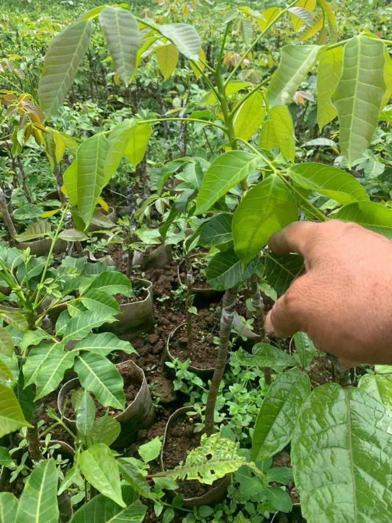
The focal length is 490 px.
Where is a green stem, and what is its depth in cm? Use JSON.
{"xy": [49, 256], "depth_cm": 78.9}
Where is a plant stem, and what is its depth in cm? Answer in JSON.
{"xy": [220, 356], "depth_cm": 77.7}
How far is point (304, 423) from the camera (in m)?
0.59
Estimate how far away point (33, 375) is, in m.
0.65
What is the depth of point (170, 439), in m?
1.00
